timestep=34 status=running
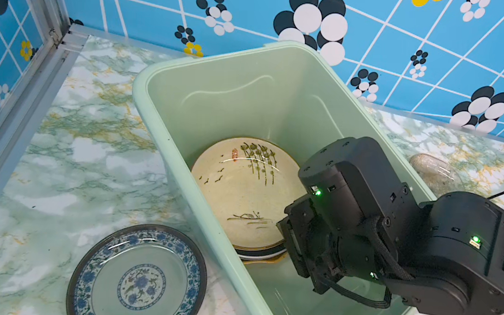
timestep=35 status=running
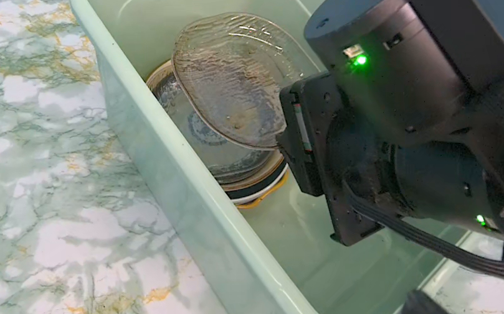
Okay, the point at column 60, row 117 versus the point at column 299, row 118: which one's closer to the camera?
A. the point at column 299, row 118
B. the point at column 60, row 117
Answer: A.
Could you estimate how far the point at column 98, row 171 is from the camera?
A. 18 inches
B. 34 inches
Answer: A.
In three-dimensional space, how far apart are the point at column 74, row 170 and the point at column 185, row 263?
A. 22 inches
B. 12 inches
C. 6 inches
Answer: C.
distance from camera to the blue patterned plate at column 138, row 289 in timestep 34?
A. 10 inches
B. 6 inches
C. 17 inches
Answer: C.
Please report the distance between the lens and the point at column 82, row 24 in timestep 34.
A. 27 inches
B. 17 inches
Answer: A.
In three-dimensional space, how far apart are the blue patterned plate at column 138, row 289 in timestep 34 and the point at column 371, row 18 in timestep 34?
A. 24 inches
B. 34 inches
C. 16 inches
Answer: A.
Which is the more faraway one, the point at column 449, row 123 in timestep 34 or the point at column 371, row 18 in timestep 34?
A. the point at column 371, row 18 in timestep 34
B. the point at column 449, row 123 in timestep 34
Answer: B.
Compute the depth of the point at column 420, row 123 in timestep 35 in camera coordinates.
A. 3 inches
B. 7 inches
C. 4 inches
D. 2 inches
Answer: B.
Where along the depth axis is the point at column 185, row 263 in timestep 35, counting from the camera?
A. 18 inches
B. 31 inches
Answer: A.
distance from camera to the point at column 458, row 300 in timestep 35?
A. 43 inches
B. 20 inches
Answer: B.
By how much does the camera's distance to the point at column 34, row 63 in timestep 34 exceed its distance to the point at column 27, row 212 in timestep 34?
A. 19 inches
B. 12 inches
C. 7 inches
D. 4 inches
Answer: C.
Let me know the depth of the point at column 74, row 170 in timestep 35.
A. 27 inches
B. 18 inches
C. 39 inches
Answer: B.
